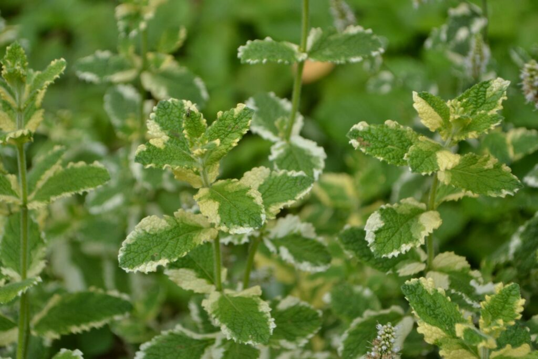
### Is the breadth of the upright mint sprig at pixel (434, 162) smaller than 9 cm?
Yes.

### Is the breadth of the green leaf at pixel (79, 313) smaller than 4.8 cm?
Yes.

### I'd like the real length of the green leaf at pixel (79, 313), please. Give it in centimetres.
5.3

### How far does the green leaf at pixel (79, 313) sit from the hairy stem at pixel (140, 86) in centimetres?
17.7

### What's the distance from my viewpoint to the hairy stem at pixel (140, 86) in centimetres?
60.4

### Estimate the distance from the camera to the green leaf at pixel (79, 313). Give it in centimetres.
48.7

